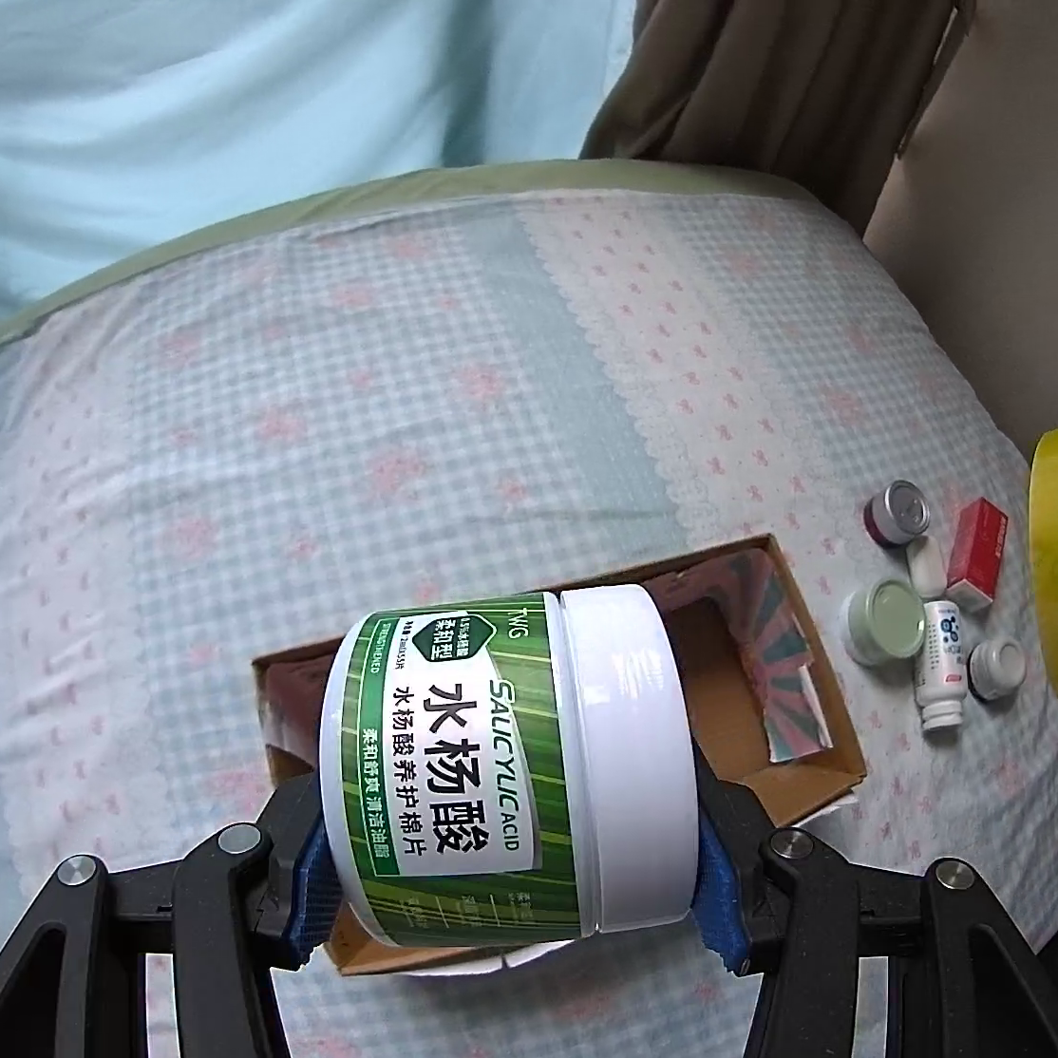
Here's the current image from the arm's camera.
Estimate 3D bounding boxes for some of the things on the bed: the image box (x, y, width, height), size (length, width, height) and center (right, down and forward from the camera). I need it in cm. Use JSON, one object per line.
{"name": "white pill bottle", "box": [914, 600, 54, 134], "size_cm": [10.6, 4.0, 3.9], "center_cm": [34.2, 10.8, 39.4]}

